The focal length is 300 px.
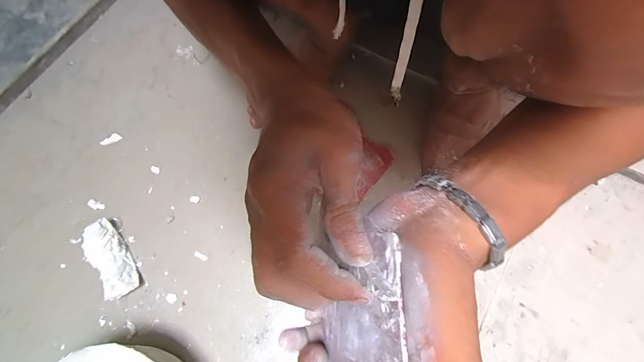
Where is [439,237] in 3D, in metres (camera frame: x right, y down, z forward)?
(0.056, 0.027, 0.143)

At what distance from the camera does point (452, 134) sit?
407 mm

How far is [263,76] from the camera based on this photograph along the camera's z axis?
8.12 inches

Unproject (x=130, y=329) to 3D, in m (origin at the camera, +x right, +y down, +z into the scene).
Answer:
(-0.244, 0.190, 0.387)

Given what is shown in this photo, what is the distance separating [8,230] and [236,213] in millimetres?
324

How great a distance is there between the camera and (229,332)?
38.3 centimetres

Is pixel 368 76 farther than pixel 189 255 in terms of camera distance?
Yes

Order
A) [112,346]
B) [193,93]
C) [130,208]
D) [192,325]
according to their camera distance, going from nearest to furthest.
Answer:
[112,346]
[192,325]
[130,208]
[193,93]

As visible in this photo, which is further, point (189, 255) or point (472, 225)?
point (189, 255)

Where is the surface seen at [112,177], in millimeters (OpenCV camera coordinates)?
(-315, -5, 455)

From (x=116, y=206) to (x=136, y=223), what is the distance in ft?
0.138

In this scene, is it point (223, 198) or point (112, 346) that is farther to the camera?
point (223, 198)

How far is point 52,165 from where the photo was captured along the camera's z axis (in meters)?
0.460

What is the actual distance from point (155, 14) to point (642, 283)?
2.752 feet

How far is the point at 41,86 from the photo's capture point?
0.506 meters

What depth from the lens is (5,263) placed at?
16.52 inches

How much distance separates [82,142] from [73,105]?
0.081 m

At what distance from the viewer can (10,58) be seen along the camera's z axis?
1.649 feet

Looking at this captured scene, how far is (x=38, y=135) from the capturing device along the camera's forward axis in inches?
19.00

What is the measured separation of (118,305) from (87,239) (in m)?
0.095

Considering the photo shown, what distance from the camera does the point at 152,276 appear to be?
0.407 meters

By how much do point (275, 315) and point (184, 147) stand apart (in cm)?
28.1

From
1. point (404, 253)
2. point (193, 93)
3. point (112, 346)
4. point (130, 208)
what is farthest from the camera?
point (193, 93)
